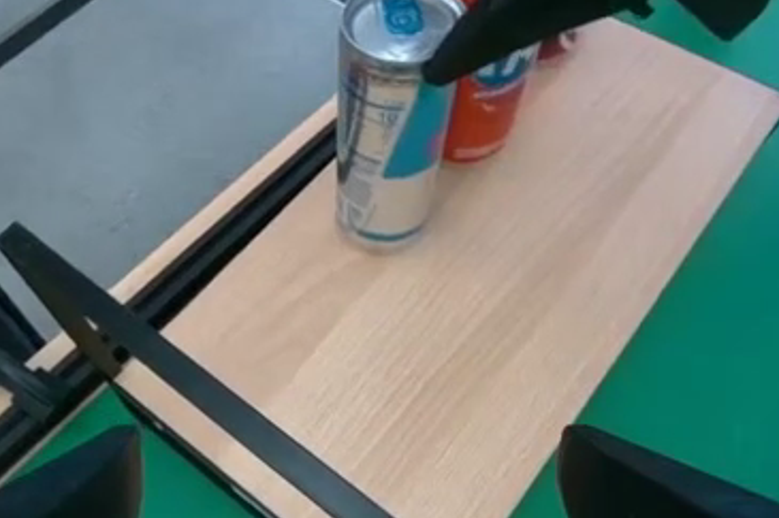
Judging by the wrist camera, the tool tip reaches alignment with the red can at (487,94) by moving up.
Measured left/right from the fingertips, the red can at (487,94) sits 0.096 m to the right.
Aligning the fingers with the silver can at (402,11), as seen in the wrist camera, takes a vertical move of 0.087 m up.
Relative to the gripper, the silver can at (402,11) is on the right.
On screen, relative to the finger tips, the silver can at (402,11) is higher.
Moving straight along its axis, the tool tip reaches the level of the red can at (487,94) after 0.300 m.
